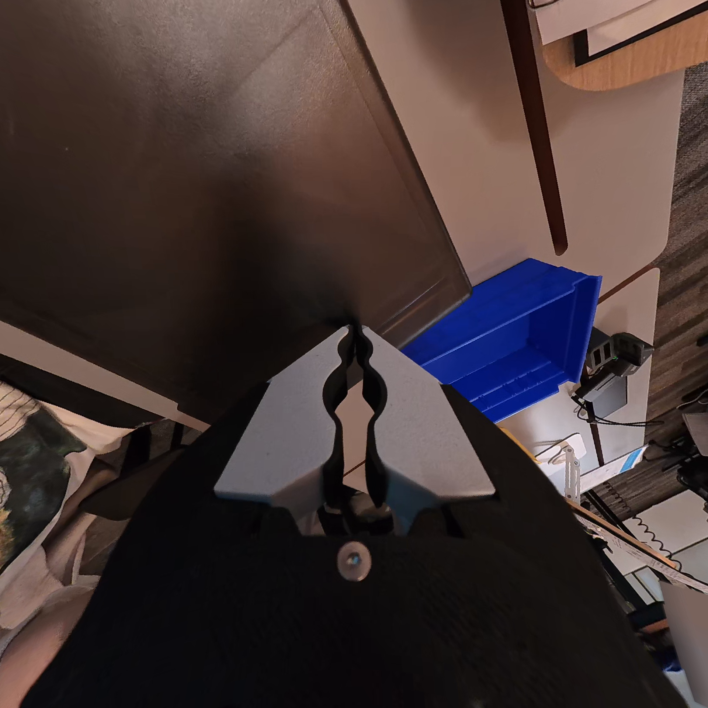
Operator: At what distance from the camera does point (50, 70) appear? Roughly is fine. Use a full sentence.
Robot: Along the camera's viewing axis, point (50, 70) is 8 cm out.
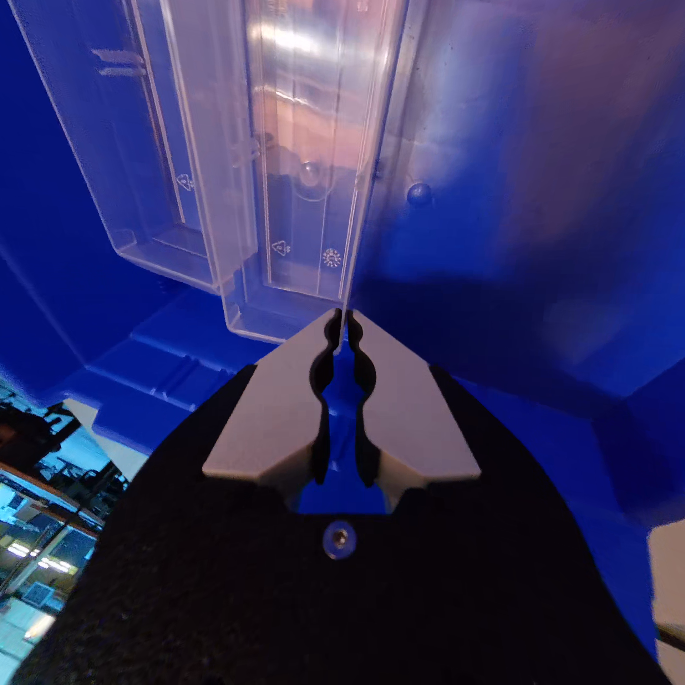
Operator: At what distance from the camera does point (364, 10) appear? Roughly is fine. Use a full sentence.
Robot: Along the camera's viewing axis, point (364, 10) is 9 cm out.
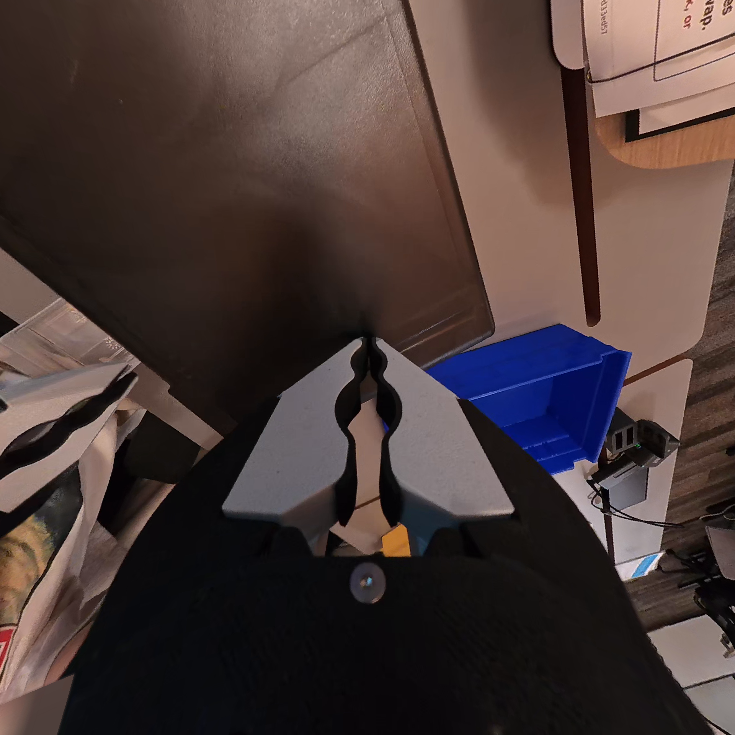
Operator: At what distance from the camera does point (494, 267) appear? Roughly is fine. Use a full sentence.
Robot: Along the camera's viewing axis, point (494, 267) is 38 cm out.
